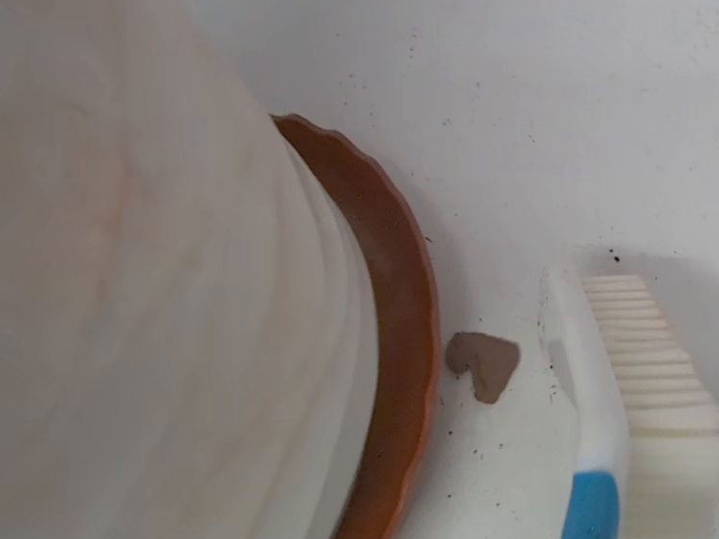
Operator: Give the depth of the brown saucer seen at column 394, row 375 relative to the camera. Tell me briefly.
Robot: 19.9 centimetres from the camera.
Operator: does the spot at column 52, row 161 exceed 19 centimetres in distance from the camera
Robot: no
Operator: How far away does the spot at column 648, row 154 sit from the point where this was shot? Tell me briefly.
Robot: Maybe 21.8 centimetres.
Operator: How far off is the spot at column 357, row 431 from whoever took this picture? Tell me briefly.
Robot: Depth: 18.0 centimetres.
